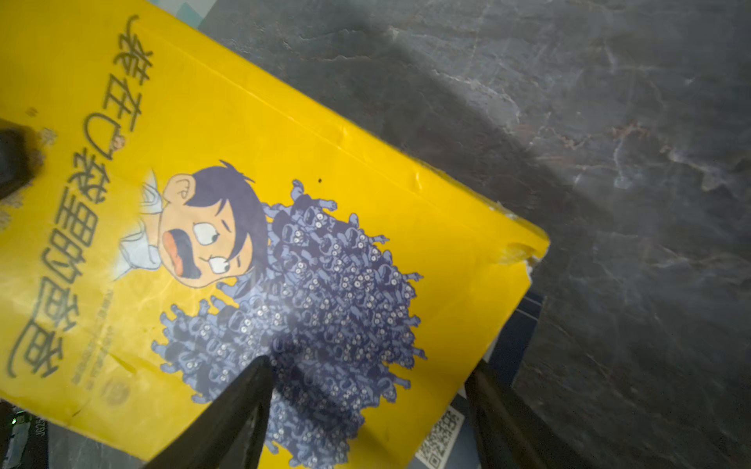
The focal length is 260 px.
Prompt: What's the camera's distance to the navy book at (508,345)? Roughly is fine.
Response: 105 mm

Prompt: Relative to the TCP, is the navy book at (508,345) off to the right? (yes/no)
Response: yes

